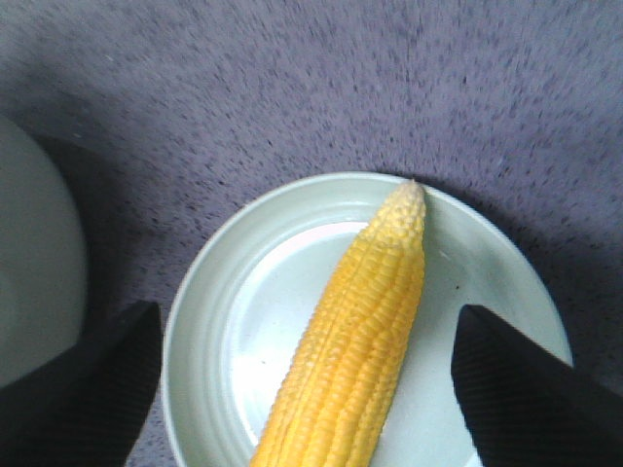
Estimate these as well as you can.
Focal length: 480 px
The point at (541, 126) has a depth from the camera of 25.4 cm.
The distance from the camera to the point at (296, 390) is 22.0 cm.
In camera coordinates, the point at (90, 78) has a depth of 33.9 cm.
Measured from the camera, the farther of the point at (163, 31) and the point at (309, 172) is the point at (163, 31).
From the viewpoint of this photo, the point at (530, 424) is 8.7 cm away.
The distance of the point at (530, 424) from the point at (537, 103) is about 21.1 cm.
